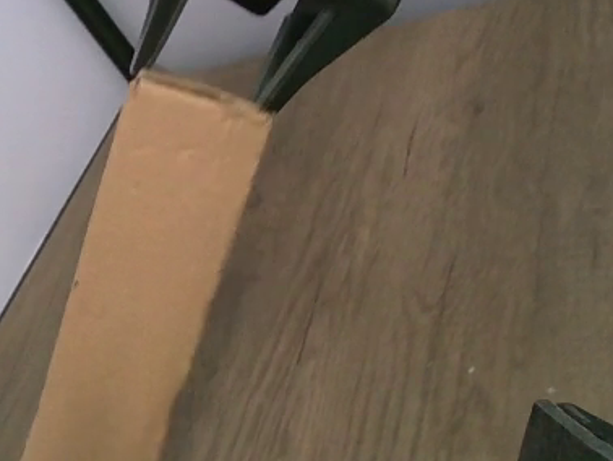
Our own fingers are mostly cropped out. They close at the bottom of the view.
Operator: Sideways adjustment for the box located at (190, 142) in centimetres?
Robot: left: 1.4
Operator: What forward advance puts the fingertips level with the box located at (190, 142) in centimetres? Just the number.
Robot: 14.1
